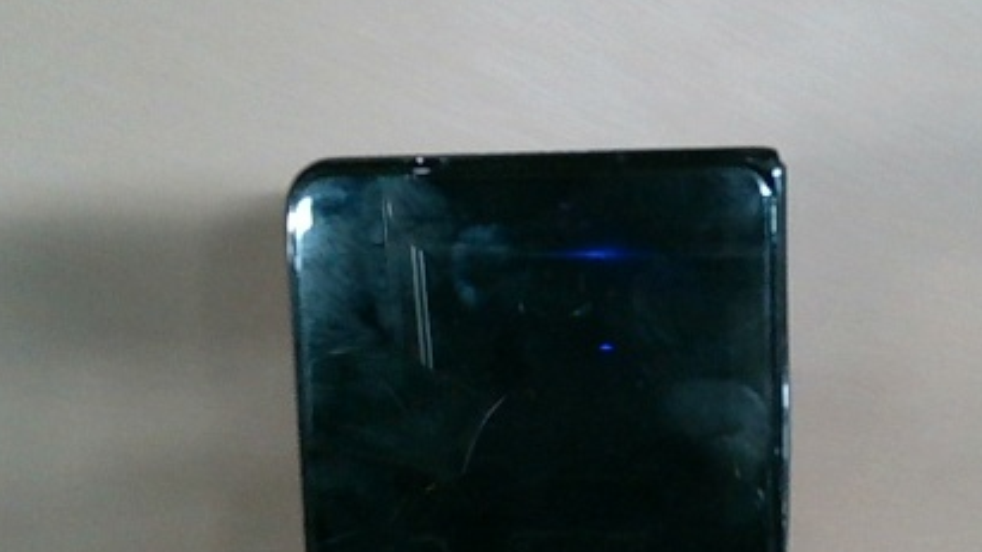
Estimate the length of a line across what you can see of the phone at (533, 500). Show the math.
Physical size ≈ 7.2 cm
Edges: (306, 506), (784, 494)
Size in the image = √((784 - 306)² + (506 - 494)²) = 478 px
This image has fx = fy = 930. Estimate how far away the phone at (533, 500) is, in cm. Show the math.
Depth = focal length × physical size / size in the image = 930 × 7.2 / 478 = 14.0 cm
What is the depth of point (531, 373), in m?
0.137
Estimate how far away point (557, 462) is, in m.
0.138
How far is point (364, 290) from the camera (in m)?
0.136
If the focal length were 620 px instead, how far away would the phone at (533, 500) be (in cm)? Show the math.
Depth = focal length × physical size / size in the image = 620 × 7.2 / 478 = 9.3 cm
